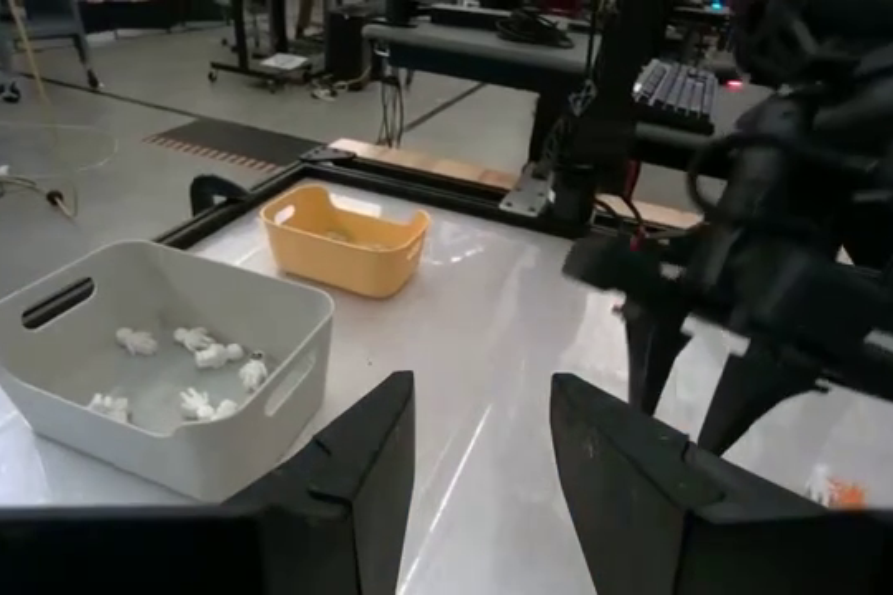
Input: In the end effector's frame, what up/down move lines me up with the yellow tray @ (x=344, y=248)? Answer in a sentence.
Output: The up/down move of the end effector in its own frame that lines it up with the yellow tray @ (x=344, y=248) is 65 mm down.
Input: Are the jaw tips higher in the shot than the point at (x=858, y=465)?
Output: Yes.
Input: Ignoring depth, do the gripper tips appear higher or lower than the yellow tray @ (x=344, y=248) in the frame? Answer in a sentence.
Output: In the frame, the gripper tips appear lower than the yellow tray @ (x=344, y=248).
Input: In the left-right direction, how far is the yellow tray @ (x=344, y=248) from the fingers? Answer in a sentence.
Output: That's 94 mm left.
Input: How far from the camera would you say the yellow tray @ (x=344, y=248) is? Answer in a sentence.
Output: The yellow tray @ (x=344, y=248) sits about 486 mm away.
